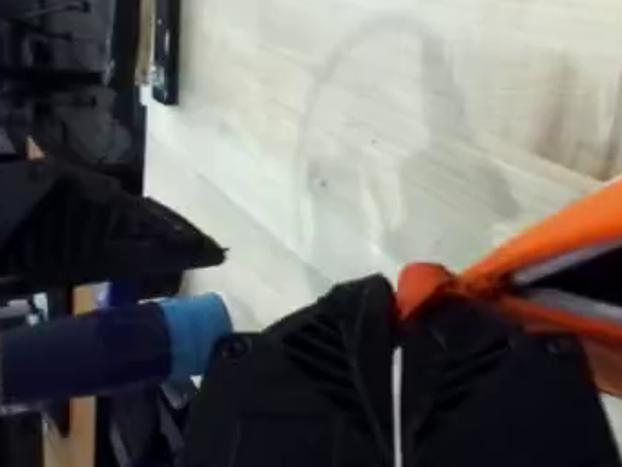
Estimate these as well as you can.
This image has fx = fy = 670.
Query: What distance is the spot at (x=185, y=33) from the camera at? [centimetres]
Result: about 66.4 cm
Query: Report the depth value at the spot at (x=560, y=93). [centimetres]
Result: about 28.9 cm
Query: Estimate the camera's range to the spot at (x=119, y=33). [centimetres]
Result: about 68.7 cm
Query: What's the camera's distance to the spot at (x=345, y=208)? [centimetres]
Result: about 44.6 cm
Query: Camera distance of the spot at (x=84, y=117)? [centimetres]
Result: about 457.8 cm
